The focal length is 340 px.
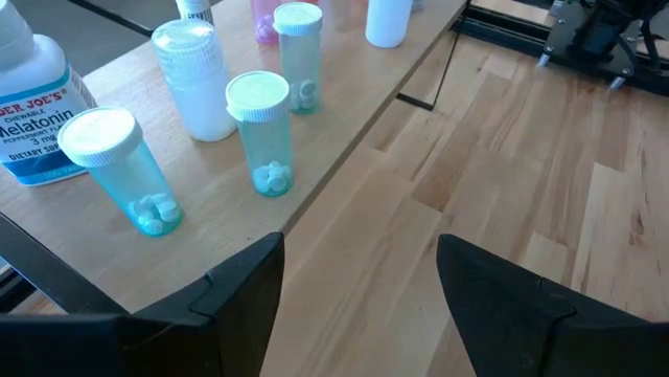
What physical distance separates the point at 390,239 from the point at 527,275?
0.264 metres

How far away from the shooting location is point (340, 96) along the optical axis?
23.7 cm

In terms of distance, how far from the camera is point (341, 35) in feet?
0.949

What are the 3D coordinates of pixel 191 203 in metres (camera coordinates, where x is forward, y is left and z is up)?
(0.179, 0.077, -0.006)

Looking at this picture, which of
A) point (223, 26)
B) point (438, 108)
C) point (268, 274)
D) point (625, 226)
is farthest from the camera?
point (438, 108)

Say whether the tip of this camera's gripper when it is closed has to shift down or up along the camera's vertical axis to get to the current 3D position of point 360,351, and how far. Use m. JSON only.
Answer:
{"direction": "down", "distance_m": 0.111}

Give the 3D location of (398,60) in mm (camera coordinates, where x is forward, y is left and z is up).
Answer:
(269, -49, 104)

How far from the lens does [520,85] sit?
50.6cm

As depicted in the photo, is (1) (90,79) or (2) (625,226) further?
(2) (625,226)

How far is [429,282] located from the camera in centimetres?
31.3

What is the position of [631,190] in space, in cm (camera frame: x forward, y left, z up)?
(38.7, -34.2, 0.2)

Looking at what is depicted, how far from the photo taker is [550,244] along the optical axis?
341mm

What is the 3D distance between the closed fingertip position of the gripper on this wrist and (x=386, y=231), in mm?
238

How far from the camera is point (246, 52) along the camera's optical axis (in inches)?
10.50

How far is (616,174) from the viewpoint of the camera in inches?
15.81

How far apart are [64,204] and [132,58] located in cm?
13.9

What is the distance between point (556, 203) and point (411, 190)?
162mm

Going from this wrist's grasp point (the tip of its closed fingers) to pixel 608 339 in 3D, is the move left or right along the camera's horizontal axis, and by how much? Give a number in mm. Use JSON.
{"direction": "right", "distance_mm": 30}

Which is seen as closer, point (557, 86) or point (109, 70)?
point (109, 70)

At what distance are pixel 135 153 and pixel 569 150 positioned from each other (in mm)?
476

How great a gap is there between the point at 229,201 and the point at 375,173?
236mm

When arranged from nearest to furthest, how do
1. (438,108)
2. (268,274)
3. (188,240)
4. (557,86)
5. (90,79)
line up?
(268,274), (188,240), (90,79), (438,108), (557,86)

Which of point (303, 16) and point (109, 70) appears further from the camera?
point (109, 70)

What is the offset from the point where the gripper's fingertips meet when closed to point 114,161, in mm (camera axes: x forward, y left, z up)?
(12, 90, 30)

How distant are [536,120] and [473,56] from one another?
0.542 feet

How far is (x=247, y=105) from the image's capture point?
0.134m

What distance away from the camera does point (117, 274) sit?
6.02 inches
